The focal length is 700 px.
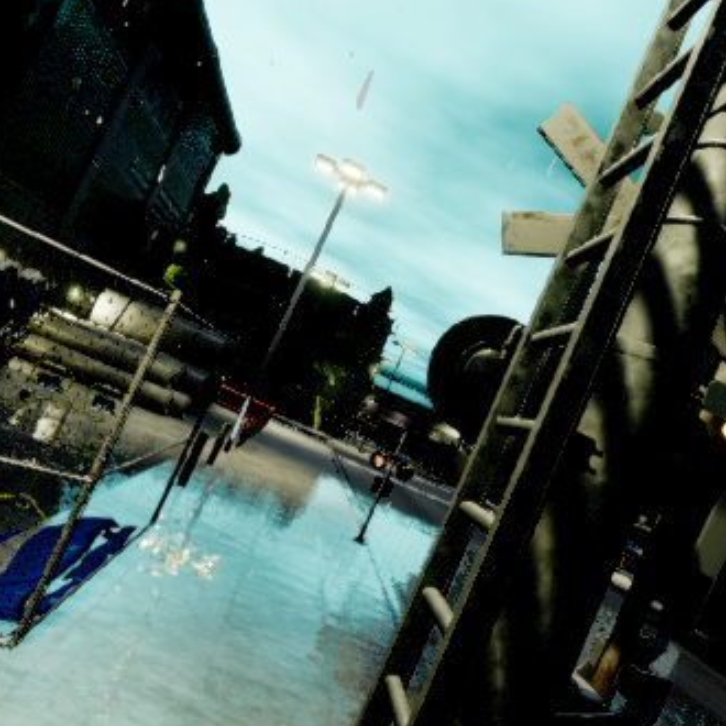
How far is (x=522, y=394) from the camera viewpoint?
362 cm

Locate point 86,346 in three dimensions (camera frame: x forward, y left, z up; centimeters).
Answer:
(2679, 972, 48)

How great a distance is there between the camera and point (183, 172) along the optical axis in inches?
1557

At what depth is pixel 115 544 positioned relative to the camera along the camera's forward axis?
917 centimetres

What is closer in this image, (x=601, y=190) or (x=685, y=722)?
(x=601, y=190)

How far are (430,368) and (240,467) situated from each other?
1769 centimetres

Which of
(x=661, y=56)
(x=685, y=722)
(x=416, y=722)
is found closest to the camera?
(x=416, y=722)

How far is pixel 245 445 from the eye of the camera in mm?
27137

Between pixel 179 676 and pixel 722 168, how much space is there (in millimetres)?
5894

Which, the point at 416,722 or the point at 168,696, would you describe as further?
the point at 168,696

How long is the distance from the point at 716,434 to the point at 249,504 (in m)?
12.4

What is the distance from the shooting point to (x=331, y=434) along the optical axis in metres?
66.3

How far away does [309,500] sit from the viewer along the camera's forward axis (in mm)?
19954

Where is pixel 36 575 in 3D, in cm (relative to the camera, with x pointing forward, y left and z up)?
(697, 303, -204)

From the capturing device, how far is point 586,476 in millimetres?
3085

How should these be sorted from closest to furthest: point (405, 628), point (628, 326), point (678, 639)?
point (628, 326) → point (405, 628) → point (678, 639)

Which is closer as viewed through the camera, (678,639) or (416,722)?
(416,722)

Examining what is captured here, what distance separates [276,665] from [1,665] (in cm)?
279

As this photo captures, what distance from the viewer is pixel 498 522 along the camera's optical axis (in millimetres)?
2784

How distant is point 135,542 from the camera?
32.1 feet

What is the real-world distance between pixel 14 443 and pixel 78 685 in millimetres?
8738

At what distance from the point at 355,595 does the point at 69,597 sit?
17.9 feet

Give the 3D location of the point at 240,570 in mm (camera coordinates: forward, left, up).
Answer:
(10385, 1716, -3064)
